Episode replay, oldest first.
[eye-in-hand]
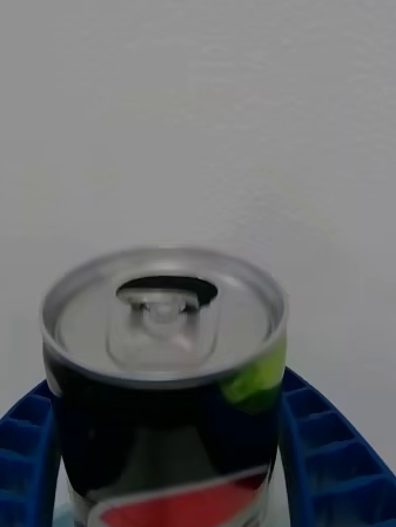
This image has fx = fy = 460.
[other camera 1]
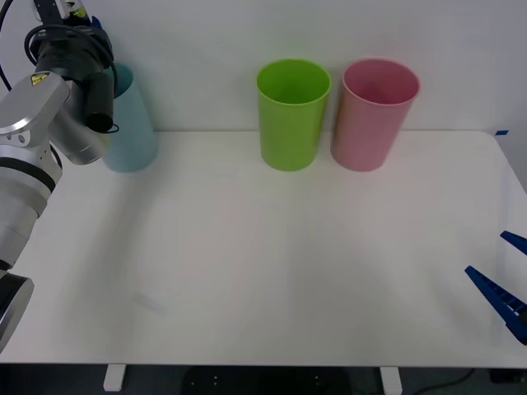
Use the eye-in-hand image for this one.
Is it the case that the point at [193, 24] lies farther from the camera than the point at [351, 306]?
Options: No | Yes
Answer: No
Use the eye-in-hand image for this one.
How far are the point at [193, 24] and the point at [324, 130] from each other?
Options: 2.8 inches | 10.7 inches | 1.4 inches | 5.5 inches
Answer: 2.8 inches
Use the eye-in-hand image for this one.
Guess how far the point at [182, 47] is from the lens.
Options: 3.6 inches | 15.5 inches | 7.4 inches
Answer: 7.4 inches
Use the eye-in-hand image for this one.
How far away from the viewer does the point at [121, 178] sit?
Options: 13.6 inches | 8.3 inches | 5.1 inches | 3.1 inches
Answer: 8.3 inches
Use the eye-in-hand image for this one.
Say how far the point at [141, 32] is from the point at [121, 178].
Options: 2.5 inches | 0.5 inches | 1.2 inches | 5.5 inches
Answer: 2.5 inches
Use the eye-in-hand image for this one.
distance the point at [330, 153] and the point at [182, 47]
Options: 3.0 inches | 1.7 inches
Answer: 3.0 inches
